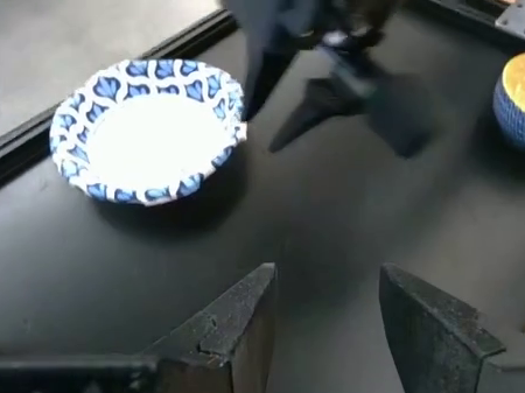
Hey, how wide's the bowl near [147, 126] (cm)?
17.9 centimeters
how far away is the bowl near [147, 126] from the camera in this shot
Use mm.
399 millimeters
